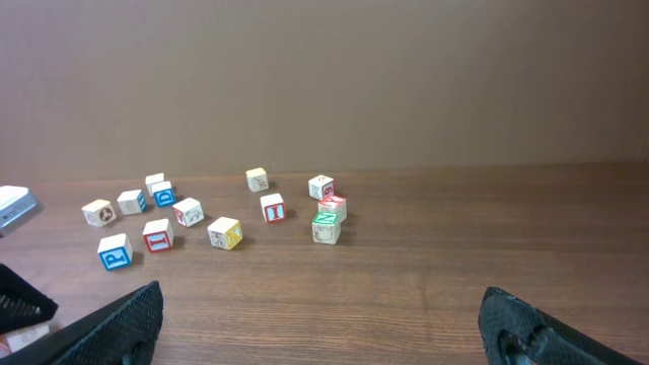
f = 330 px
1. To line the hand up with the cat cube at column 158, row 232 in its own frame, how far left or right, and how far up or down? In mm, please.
Left by 216 millimeters, then down by 168 millimeters
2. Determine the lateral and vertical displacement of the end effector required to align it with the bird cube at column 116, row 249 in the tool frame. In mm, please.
Left by 256 millimeters, then down by 174 millimeters
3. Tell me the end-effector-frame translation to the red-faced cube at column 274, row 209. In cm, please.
Left by 7.1 centimeters, then down by 16.3 centimeters, then forward by 34.6 centimeters
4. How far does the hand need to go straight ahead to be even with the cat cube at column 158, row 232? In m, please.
0.290 meters
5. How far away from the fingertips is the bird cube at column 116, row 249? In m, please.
0.404 meters
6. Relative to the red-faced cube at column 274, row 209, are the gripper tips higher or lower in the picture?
Lower
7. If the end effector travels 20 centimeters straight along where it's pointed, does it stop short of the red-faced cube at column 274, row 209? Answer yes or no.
Yes
